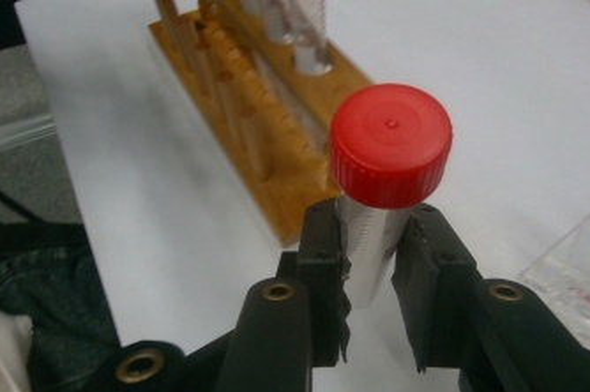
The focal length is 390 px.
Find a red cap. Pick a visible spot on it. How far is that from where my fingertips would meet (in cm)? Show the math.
Where the fingertips would meet: pixel (361, 233), depth ≈ 11.2 cm
Red cap: pixel (391, 131), depth ≈ 5.1 cm
Forward = object depth - fingertip depth = 5.1 - 11.2 = -6.1 cm
Right of the fingertips ≈ -0.1 cm
Down from the fingertips ≈ -1.7 cm
Total distance = √(forward² + right² + down²) = √((-6.1)² + (-0.1)² + (-1.7)²) = 6.3 cm
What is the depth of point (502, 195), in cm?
26.0
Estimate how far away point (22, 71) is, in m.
1.250
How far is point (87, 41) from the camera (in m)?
0.333
